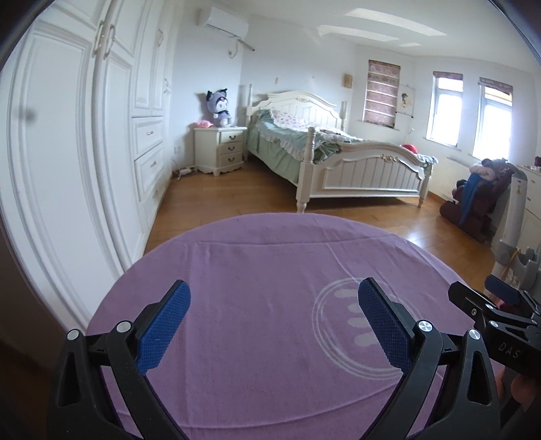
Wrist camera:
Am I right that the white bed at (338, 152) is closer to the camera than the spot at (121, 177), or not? Nope.
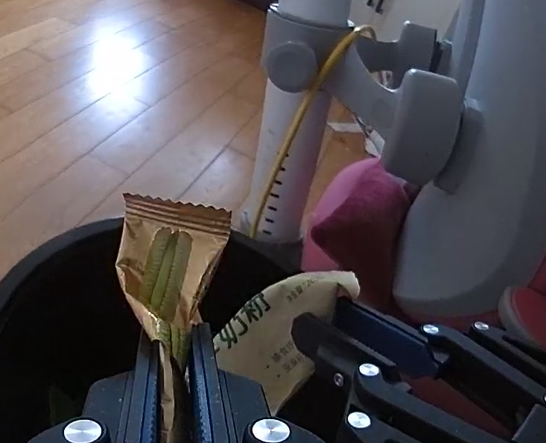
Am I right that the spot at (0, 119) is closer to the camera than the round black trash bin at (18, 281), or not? Nope.
